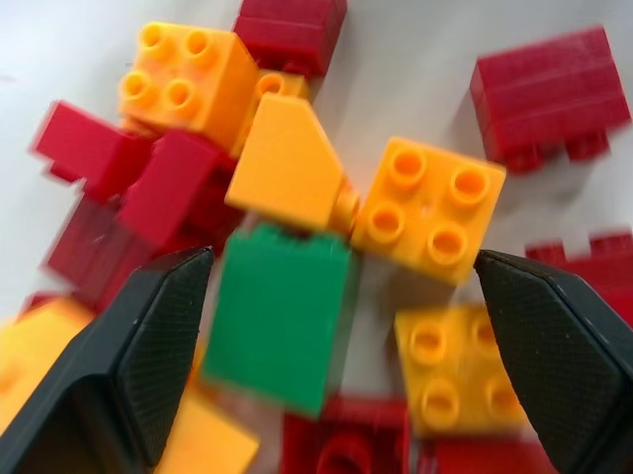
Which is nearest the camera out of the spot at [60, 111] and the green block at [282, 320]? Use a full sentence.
Between the spot at [60, 111] and the green block at [282, 320], the one that comes first in depth is the green block at [282, 320].
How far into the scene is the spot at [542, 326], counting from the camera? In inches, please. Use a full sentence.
Relative to the camera, the spot at [542, 326] sits at a depth of 2.9 inches.
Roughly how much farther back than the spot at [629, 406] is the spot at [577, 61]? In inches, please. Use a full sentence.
Relative to the spot at [629, 406], the spot at [577, 61] is further back by 1.6 inches.
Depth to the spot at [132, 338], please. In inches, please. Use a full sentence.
The spot at [132, 338] is at a depth of 2.4 inches.
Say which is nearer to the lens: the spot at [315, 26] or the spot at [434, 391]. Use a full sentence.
Of the spot at [434, 391] and the spot at [315, 26], the one nearer the lens is the spot at [434, 391].
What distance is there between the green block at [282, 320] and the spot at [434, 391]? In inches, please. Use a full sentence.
Taking depth into account, the green block at [282, 320] and the spot at [434, 391] are 1.6 inches apart.
